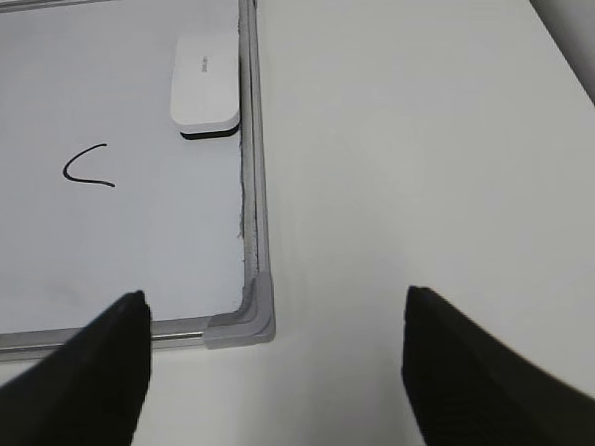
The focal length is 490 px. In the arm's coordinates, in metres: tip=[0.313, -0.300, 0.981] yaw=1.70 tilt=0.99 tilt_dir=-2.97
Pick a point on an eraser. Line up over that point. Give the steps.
Eraser: at (206, 83)
Spot straight below the gripper: (290, 444)
Gap right in the picture ≈ -0.067 m
Gap up in the picture ≈ 0.294 m
Picture right, in the arm's axes = (cos(yaw), sin(yaw)) = (cos(1.70), sin(1.70)) = (-0.129, 0.992)
Picture up, in the arm's axes = (-sin(yaw), cos(yaw)) = (-0.992, -0.129)
Move = gap right × picture right + gap up × picture up = -0.067 × (-0.129, 0.992) + 0.294 × (-0.992, -0.129) = (-0.283, -0.104) m
Target = tip + move = (0.313, -0.300) + (-0.283, -0.104) = (0.030, -0.404) m
Length of the move = √((-0.283)² + (-0.104)²) = 0.302 m
Lined up to begin with (within 0.02 m)? 0.302 ≥ 0.02, so no
